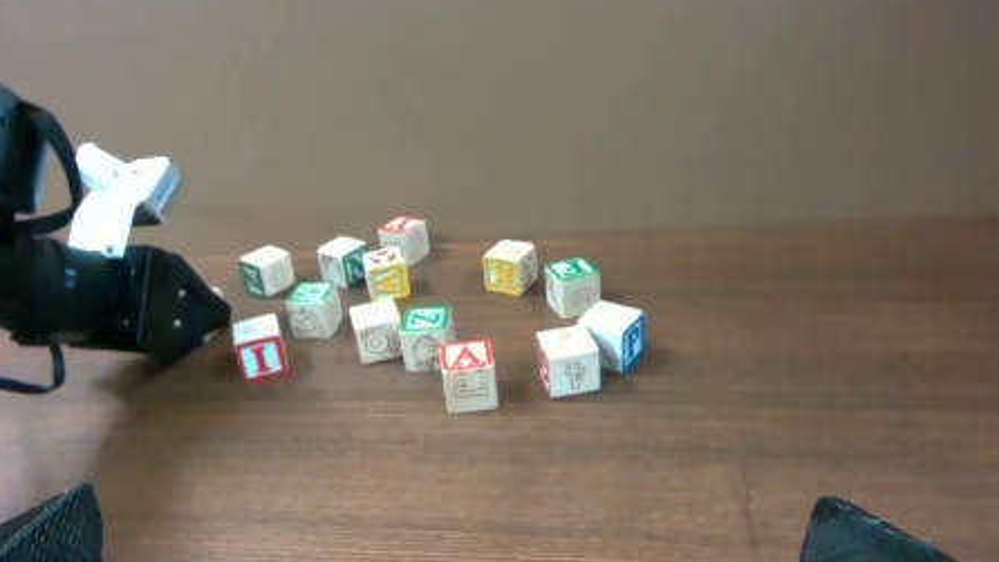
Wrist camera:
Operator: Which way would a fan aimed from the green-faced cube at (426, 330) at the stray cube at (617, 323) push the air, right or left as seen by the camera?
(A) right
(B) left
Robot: (A)
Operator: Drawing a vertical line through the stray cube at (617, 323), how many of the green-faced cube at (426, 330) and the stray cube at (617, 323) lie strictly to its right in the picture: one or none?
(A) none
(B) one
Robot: (A)
